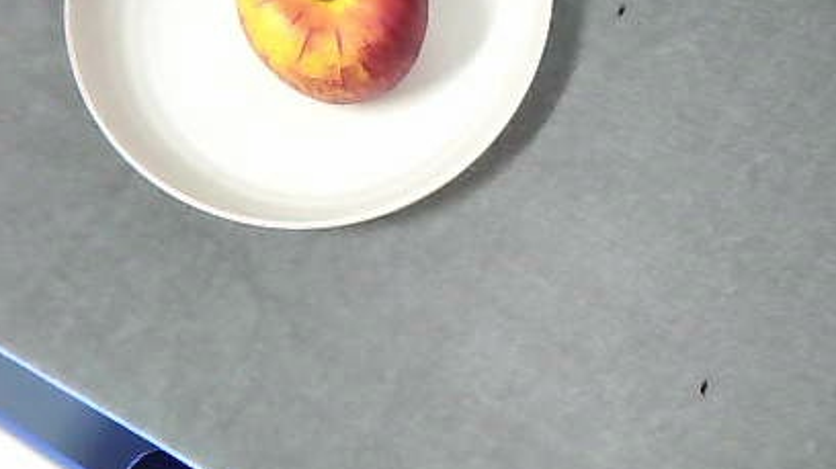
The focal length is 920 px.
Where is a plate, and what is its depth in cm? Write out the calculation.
Position in the image: (183, 101)
Edge pixels: (68, 54), (541, 54)
Apparent span = 541 - 68 = 473 px
Actual span ≈ 19.2 cm
Depth = focal length · actual span / apparent span = 920 · 19.2 / 473 = 37.3 cm
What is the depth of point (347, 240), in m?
0.39
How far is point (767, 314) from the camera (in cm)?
37.1
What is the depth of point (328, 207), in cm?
37.7
